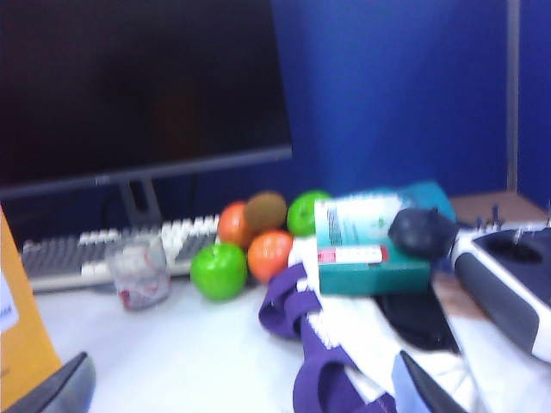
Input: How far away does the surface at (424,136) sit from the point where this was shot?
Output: Approx. 69.4cm
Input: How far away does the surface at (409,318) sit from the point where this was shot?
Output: Approx. 36.1cm
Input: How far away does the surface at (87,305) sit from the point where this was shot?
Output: Approx. 61.2cm
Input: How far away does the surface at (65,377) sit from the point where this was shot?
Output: Approx. 8.3cm
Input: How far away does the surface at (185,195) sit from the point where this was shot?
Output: Approx. 75.9cm
